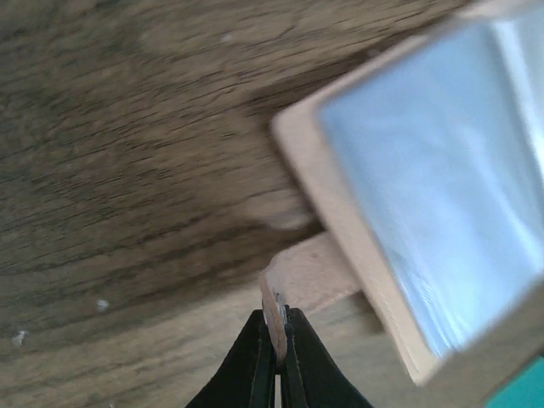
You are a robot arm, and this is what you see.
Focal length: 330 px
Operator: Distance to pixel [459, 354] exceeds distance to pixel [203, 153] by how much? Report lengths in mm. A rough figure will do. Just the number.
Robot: 38
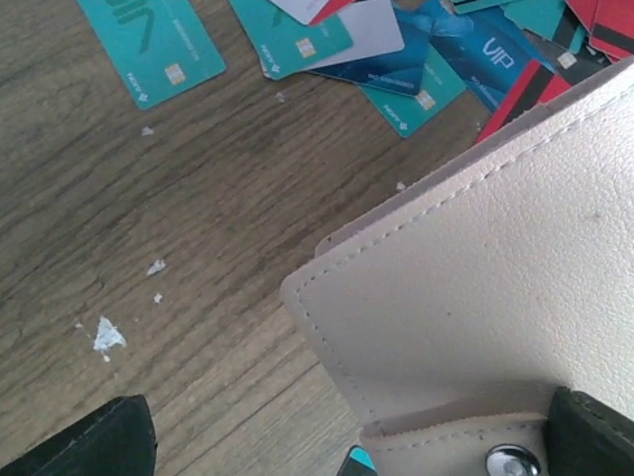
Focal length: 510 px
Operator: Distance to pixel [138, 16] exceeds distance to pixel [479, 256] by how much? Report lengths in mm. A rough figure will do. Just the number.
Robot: 208
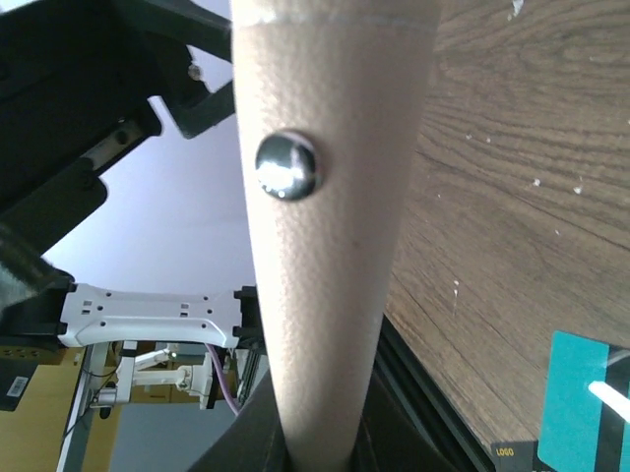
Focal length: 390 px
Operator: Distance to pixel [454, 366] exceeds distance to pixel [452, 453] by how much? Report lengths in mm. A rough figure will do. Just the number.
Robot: 283
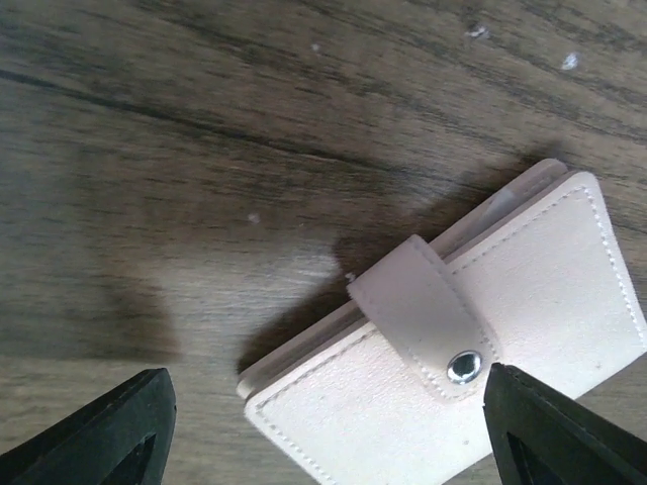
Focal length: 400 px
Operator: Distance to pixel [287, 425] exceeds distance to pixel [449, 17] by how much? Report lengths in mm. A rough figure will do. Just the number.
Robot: 23
